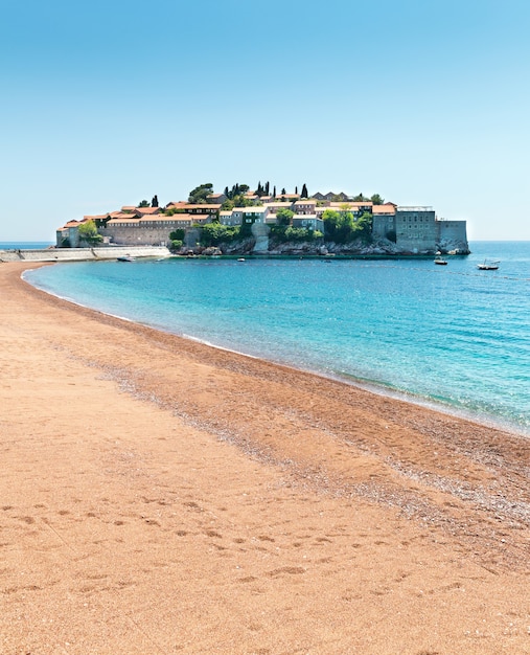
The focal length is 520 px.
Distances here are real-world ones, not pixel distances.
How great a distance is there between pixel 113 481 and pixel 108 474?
343 mm

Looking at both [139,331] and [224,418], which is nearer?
[224,418]

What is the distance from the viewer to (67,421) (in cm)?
1216

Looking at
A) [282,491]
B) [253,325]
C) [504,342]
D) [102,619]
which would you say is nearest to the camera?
[102,619]

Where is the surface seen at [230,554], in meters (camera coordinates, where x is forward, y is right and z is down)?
(7.12, -0.47, 3.10)

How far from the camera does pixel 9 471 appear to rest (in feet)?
29.7

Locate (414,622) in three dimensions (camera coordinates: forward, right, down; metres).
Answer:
(6.00, 1.73, 3.40)

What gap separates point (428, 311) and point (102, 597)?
3894 cm

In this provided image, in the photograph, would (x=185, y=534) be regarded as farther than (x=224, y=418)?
No

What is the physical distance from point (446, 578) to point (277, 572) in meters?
2.28

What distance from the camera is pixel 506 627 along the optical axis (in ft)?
19.6

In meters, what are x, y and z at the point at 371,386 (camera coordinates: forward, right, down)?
(18.25, 3.74, 2.07)

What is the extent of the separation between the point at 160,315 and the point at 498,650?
34649mm

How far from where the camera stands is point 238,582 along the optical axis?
21.3ft

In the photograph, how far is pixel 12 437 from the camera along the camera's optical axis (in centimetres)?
1071

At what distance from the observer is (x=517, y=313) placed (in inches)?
1594

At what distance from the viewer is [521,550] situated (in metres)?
7.82

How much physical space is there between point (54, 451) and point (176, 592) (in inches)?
200

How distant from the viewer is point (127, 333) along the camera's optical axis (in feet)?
90.7

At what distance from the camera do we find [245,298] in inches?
1972

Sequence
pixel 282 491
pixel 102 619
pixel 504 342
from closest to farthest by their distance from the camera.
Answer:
1. pixel 102 619
2. pixel 282 491
3. pixel 504 342

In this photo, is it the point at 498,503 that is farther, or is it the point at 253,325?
the point at 253,325

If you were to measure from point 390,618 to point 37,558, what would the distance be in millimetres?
4381
